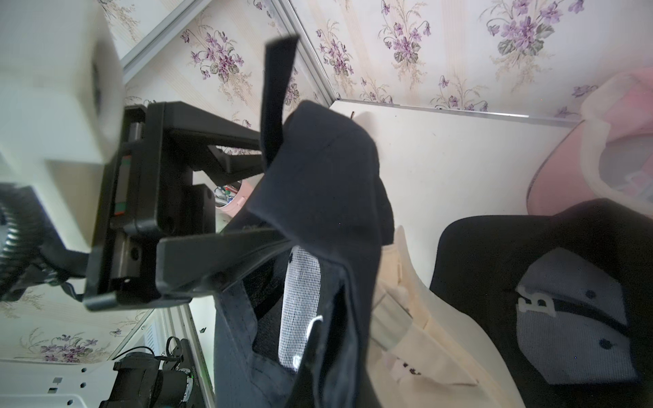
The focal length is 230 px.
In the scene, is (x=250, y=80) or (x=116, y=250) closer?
(x=116, y=250)

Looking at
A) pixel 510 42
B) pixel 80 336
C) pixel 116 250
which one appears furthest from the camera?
pixel 80 336

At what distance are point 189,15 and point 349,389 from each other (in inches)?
27.03

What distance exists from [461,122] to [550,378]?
405 millimetres

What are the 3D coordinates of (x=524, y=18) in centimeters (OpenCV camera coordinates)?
(29.6, -26.0, 34.4)

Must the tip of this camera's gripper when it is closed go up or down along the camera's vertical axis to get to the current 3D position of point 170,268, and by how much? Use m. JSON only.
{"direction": "up", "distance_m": 0.024}

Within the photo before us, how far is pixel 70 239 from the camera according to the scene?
0.339ft

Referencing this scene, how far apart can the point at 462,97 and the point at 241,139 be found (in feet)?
1.719

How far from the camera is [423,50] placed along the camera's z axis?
18.94 inches

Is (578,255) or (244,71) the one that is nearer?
(578,255)

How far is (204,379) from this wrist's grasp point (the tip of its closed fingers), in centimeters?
52.4

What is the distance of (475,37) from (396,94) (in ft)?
0.725

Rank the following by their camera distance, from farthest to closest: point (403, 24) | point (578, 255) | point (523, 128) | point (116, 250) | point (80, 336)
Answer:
1. point (80, 336)
2. point (403, 24)
3. point (523, 128)
4. point (578, 255)
5. point (116, 250)

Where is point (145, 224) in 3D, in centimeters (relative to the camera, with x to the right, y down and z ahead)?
(-8.6, 0.9, 10.7)

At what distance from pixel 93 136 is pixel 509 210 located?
0.443m

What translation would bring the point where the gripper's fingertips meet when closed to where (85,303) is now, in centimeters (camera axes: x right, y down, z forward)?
(-10.2, -1.1, 0.0)

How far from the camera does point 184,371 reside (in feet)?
1.535

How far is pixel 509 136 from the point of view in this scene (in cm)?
40.7

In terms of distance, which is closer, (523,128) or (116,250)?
(116,250)

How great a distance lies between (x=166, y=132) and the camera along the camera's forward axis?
0.125 metres

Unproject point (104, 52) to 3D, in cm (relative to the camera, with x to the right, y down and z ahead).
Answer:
(-7.0, -4.3, 7.1)

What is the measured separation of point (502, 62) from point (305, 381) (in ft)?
1.767

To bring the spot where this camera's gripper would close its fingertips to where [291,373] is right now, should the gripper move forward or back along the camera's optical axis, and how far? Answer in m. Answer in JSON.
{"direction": "forward", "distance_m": 0.038}

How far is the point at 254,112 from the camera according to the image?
27.09 inches

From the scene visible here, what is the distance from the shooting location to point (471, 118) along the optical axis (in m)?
0.467

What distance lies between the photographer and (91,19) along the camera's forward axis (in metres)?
0.062

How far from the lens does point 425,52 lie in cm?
48.1
